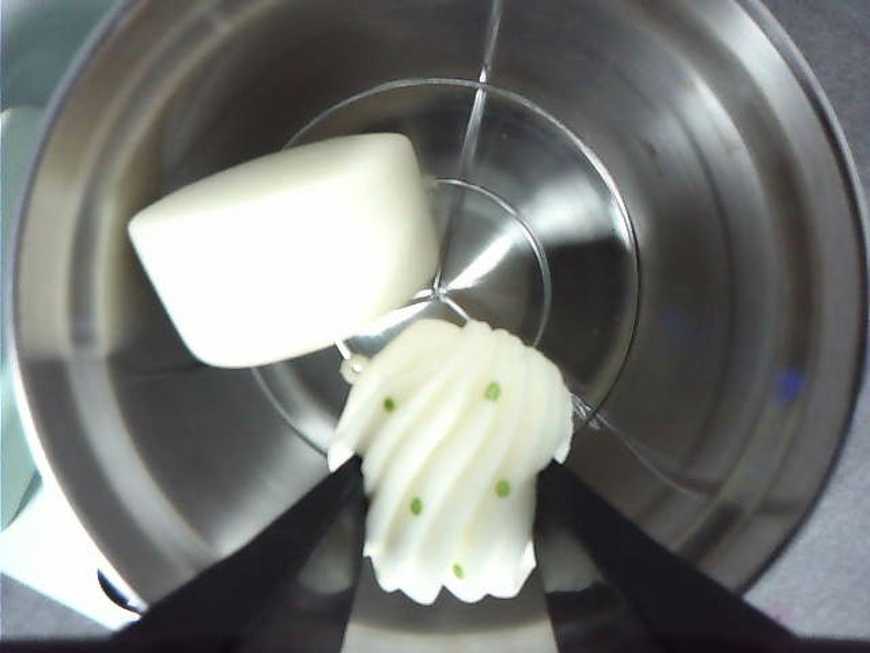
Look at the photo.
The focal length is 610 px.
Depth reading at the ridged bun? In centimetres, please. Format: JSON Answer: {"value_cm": 10.2}
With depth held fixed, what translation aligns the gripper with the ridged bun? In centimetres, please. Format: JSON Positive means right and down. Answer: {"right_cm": 0.1, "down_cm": -1.3}
